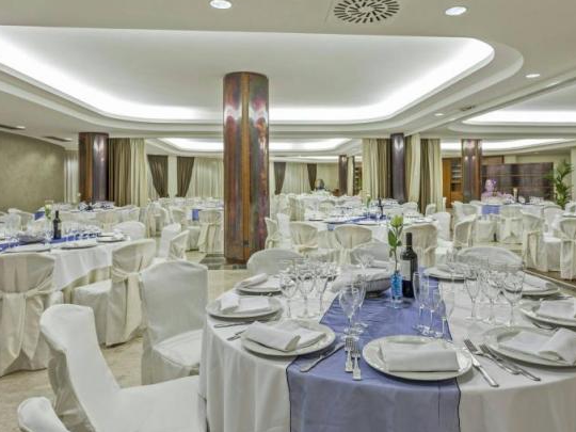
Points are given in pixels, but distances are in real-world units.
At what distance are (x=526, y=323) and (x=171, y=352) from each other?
1729 millimetres

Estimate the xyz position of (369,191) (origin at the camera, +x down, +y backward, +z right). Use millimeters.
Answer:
(-811, -14520, 2723)

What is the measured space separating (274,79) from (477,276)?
6.72 m

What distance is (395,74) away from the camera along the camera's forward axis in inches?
304

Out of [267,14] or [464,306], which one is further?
[267,14]

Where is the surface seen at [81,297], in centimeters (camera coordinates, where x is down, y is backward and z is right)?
(70, -389, -177)

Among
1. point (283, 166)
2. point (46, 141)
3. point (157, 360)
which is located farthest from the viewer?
point (283, 166)

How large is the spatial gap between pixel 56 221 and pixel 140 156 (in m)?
9.75

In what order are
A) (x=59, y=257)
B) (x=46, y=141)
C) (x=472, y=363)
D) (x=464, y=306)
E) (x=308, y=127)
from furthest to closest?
(x=46, y=141), (x=308, y=127), (x=59, y=257), (x=464, y=306), (x=472, y=363)

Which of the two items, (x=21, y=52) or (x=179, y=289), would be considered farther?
(x=21, y=52)

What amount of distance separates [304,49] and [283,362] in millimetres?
5667

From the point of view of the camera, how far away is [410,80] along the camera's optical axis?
323 inches

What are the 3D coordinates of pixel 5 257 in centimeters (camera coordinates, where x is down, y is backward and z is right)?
(30, -325, -200)

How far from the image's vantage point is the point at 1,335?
129 inches

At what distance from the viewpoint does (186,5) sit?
3.87 m

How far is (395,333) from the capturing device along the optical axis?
64.1 inches

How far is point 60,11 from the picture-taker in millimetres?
3959

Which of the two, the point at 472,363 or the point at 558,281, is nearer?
the point at 472,363

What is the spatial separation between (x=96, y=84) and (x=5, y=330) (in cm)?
641

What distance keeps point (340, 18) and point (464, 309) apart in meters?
3.15

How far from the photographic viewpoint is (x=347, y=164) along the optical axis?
22443 millimetres

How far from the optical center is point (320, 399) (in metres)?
1.23

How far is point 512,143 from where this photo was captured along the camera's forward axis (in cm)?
1770
